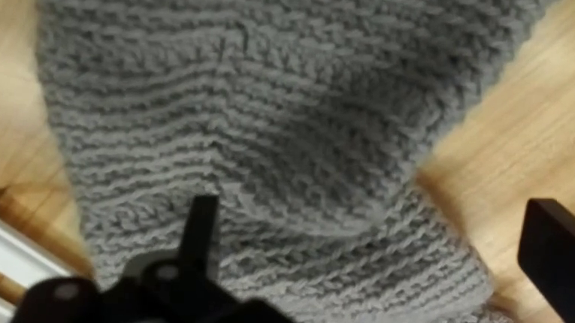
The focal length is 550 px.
Q: How far does the grey knit cloth located at 245,71 lie from the point of view of this shot?
1) 17.0 centimeters
2) 8.8 centimeters
3) 2.4 centimeters
4) 4.6 centimeters
A: 1
Q: What distance separates the grey knit cloth located at 245,71 from pixel 77,246?
1) 4.8 centimeters
2) 3.2 centimeters
3) 11.3 centimeters
4) 7.4 centimeters
A: 3
Q: Where along the depth axis is pixel 138,134, counting from the camera?
1) 8.7 centimeters
2) 16.9 centimeters
3) 4.5 centimeters
4) 2.3 centimeters
A: 2
Q: Depth of pixel 502,140 from the viewer?
1) 14.5 centimeters
2) 20.4 centimeters
A: 2
